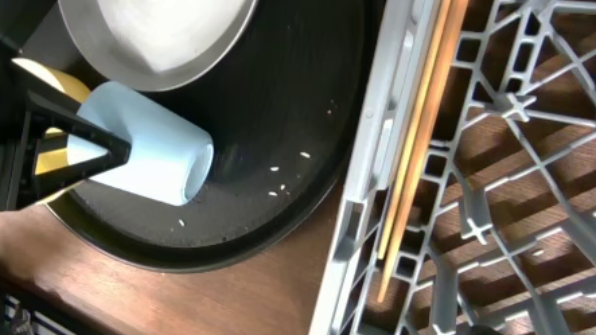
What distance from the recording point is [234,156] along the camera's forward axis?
1.083 feet

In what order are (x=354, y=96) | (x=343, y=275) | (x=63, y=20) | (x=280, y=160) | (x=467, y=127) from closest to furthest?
(x=343, y=275) < (x=467, y=127) < (x=354, y=96) < (x=280, y=160) < (x=63, y=20)

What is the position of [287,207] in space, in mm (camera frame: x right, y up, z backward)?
(-9, -30, -321)

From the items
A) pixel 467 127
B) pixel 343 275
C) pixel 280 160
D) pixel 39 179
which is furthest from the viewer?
pixel 280 160

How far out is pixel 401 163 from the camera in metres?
0.267

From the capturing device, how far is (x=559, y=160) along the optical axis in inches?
10.41

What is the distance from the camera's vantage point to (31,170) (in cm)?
22.8

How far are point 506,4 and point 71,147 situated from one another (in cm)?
26.3

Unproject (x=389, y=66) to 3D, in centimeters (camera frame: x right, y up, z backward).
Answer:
(3.8, 4.3, -19.3)

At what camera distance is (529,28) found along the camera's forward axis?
25.2cm

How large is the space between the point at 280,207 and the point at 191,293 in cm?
12.1

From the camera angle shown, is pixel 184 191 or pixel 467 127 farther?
pixel 184 191

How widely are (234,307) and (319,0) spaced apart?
0.243 meters

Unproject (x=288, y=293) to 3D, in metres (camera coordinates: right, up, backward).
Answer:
(-0.008, -0.098, -0.337)

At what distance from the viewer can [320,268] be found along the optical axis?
0.325 m

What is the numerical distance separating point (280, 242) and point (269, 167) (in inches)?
2.32

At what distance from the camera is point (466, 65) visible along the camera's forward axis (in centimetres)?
25.9

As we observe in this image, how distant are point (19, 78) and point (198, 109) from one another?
0.426 ft

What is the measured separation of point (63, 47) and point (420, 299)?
356 millimetres

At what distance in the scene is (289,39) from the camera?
304 mm

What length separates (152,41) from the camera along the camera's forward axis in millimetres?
338

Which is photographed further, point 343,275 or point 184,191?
point 184,191

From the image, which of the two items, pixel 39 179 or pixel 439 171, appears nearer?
pixel 39 179
